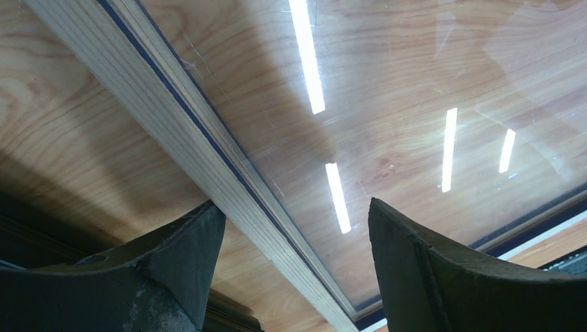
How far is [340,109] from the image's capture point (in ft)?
0.473

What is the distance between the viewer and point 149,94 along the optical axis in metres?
0.097

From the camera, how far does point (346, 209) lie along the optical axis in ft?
0.622

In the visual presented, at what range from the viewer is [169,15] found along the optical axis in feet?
0.330

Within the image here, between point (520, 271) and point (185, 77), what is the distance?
117 millimetres

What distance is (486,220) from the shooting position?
256mm

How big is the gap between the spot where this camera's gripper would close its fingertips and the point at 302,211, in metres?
0.030

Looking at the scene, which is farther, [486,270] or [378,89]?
[378,89]

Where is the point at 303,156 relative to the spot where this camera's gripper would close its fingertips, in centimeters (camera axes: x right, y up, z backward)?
(0.4, 2.4, -0.5)

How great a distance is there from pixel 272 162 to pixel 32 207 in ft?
0.338

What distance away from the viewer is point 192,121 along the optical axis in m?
0.107

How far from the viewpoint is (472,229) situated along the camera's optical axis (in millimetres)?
258

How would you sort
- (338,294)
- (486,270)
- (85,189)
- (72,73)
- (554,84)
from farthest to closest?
1. (338,294)
2. (554,84)
3. (85,189)
4. (72,73)
5. (486,270)

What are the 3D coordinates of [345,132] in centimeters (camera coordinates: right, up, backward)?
(2.4, 1.9, -15.4)

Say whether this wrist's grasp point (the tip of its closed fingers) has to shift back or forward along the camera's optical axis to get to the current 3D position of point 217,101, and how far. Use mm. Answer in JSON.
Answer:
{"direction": "back", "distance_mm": 26}

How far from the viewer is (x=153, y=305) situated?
74mm

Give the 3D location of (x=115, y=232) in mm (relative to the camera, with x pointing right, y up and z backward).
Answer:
(-90, -31, -146)

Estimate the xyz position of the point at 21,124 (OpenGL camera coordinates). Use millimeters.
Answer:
(-99, 16, -106)

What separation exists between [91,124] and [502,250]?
1.047ft

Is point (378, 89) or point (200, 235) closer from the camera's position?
point (200, 235)

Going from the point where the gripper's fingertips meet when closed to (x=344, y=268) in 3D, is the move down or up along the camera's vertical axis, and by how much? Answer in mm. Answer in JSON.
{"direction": "down", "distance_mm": 60}

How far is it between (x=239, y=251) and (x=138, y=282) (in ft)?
0.386

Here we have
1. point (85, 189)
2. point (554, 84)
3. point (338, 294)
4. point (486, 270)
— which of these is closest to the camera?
point (486, 270)

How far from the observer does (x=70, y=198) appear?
12.8 centimetres

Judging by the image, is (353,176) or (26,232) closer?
(26,232)

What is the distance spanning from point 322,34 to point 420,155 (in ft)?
0.327
